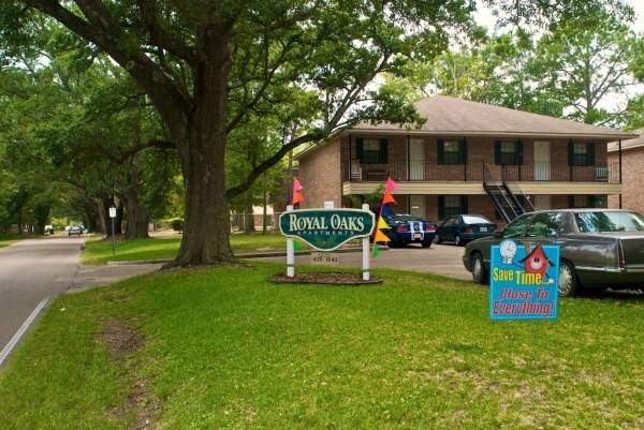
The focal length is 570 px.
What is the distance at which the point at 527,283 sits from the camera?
521 cm

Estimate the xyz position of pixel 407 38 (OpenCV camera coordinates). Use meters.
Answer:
(2.53, -5.26, 16.98)

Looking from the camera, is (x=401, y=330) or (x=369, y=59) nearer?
(x=401, y=330)

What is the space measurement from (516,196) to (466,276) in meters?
18.1

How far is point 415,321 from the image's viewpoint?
6922mm

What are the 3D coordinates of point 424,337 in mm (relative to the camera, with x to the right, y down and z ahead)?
(1089, 1300, 6082)

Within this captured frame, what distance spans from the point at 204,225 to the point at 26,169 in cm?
2747

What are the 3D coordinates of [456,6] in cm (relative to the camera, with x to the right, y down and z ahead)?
(318, -491, 1349)

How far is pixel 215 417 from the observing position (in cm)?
469

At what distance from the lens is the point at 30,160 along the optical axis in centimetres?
3145

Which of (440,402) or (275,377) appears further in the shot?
(275,377)

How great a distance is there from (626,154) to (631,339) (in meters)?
33.6

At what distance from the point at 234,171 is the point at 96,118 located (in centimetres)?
2144

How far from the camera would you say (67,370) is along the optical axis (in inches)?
257

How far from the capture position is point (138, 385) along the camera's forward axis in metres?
6.02

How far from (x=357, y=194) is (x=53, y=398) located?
2323cm

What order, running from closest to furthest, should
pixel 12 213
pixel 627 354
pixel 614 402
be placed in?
pixel 614 402
pixel 627 354
pixel 12 213

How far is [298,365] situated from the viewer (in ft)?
18.4

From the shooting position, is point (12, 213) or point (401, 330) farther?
point (12, 213)

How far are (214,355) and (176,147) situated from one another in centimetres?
923

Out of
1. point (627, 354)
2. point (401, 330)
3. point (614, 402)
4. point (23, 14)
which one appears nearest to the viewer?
point (614, 402)

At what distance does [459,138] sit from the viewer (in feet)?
99.7

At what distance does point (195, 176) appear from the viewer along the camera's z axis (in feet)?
45.7
